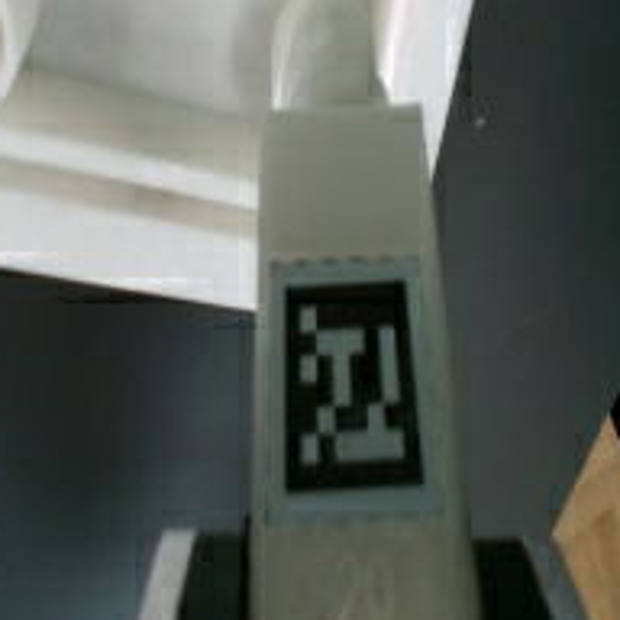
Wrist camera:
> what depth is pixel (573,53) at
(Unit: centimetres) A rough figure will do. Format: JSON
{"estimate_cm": 21}
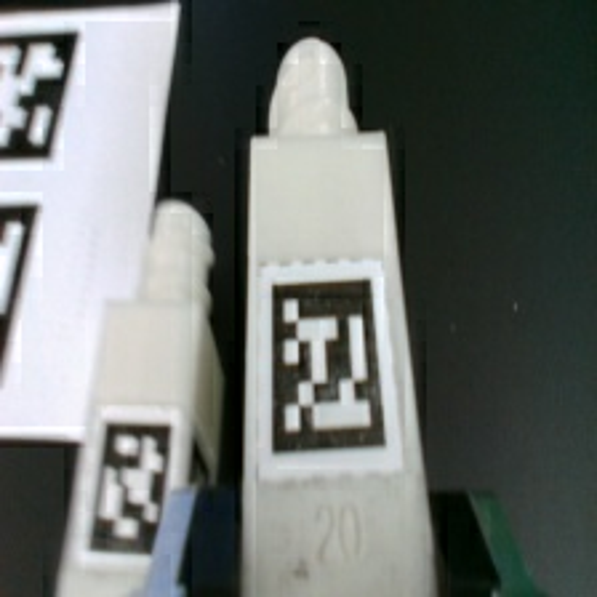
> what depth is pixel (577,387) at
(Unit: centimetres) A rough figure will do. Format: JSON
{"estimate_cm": 14}
